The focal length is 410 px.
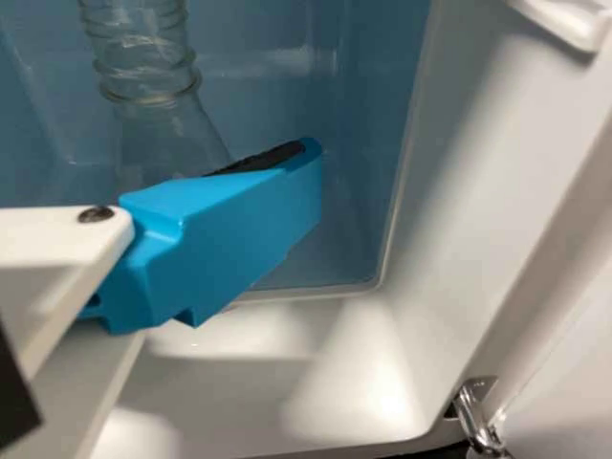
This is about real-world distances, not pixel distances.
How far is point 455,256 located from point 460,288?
0.011 metres

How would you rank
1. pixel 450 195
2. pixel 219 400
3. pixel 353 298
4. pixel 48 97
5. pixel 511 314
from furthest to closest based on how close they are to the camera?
pixel 48 97
pixel 353 298
pixel 219 400
pixel 450 195
pixel 511 314

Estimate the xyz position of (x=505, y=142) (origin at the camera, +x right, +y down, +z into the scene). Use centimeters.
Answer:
(5.4, -2.3, 11.2)

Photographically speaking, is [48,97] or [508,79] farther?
[48,97]

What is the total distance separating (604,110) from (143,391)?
199mm

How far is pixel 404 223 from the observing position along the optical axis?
19.1 cm

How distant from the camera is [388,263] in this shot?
21.7cm

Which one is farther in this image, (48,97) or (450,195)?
(48,97)

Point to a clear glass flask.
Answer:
(153, 86)

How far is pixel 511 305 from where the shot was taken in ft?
0.395

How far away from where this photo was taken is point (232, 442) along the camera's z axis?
0.178 metres

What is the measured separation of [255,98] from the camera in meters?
0.284

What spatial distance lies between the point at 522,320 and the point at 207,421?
135mm

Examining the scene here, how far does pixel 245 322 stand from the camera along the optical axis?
219 millimetres

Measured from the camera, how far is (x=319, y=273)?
235 mm

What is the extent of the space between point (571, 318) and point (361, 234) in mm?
144

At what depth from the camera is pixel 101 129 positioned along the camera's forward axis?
28.5 cm

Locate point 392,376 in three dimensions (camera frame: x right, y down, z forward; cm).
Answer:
(4.3, 6.9, 19.7)
